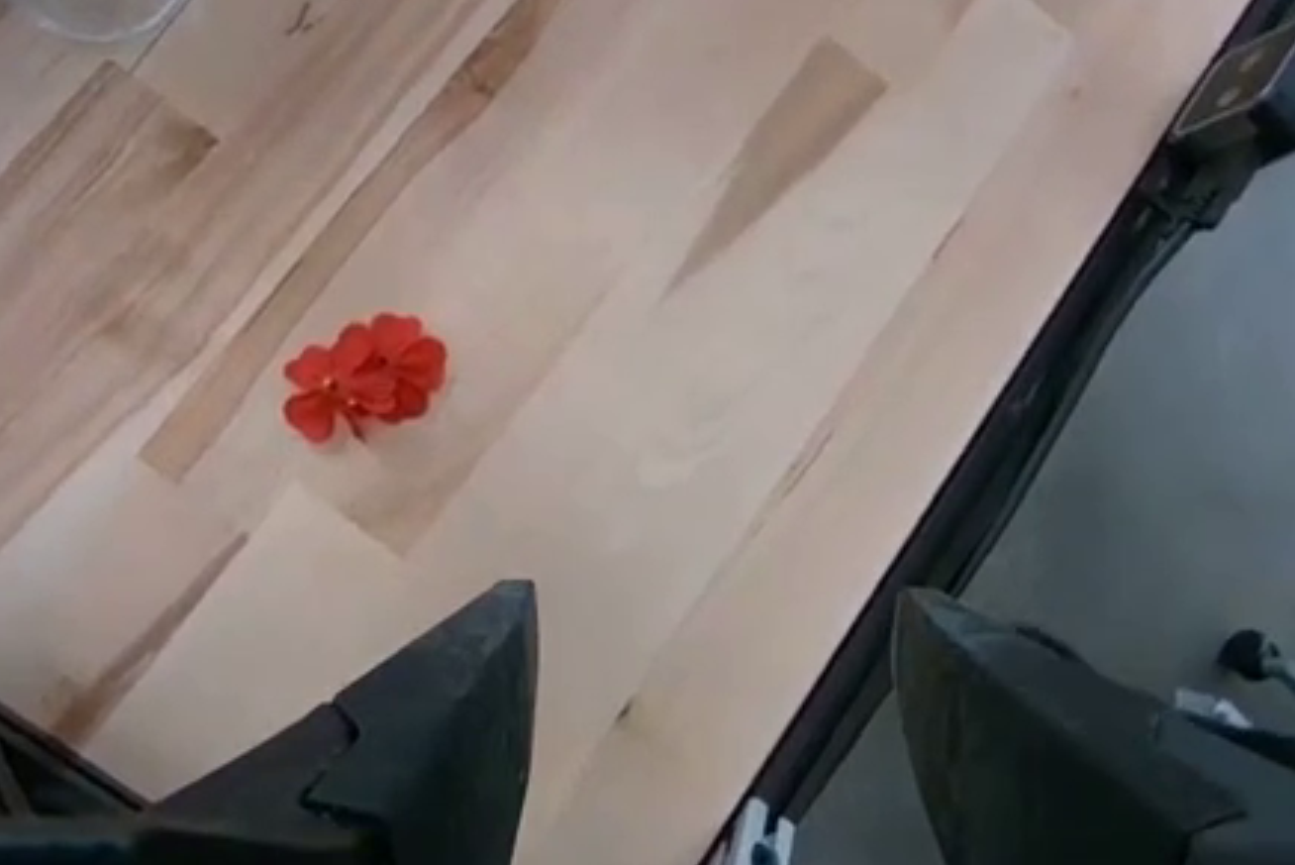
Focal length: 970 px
[request] The stray red bloom — real length (inches)?
[reply] 2.1
